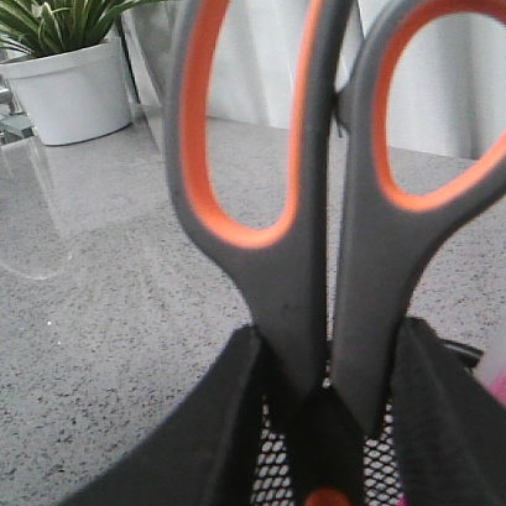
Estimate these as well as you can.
Query: Find: distance between gripper tips and the orange-lined handles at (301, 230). In m, please. Just the number.
Result: 0.035
